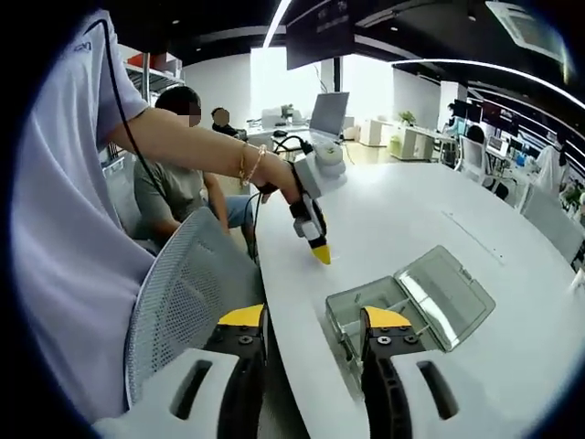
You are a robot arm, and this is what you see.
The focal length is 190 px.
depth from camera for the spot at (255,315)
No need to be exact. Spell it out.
nine centimetres
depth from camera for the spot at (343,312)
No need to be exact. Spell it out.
twenty-eight centimetres
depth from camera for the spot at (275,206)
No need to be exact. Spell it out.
fifty-six centimetres
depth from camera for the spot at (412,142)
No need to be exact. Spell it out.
three hundred forty-five centimetres
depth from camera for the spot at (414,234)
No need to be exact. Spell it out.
forty-three centimetres
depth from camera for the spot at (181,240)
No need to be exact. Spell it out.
twenty-one centimetres
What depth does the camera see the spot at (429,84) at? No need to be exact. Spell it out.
three hundred seventy-nine centimetres
